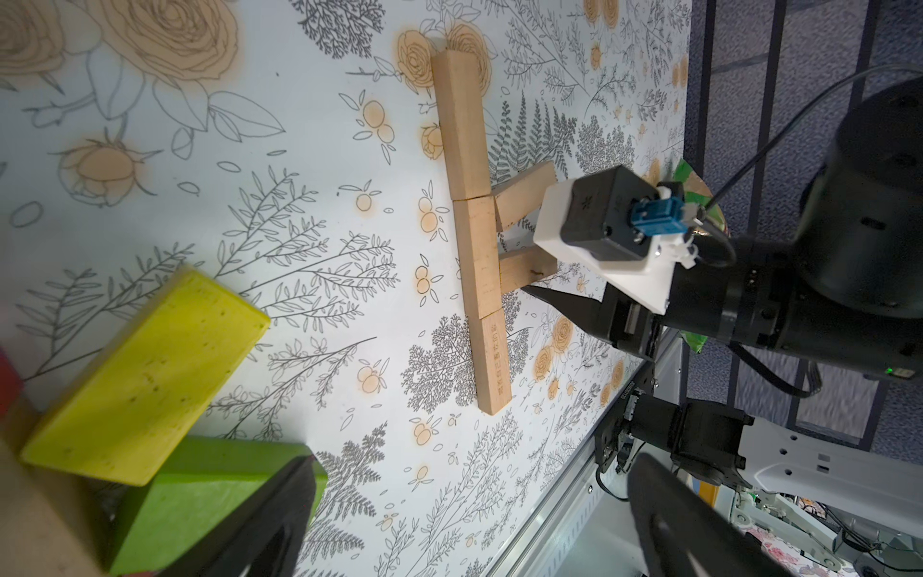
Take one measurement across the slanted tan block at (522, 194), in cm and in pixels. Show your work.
Actual size: about 2.8 cm
Edge pixels: (513, 177), (532, 210)
Apparent size = sqrt((532 - 513)^2 + (210 - 177)^2) = 38 px
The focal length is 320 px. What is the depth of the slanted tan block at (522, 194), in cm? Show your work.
Distance = focal length * actual size / apparent size = 320 * 2.8 / 38 = 23.6 cm
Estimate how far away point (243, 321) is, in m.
0.11
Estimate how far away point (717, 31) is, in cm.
52.2
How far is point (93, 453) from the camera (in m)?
0.09
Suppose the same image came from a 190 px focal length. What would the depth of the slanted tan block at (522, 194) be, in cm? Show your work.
Distance = focal length * actual size / apparent size = 190 * 2.8 / 38 = 14.0 cm
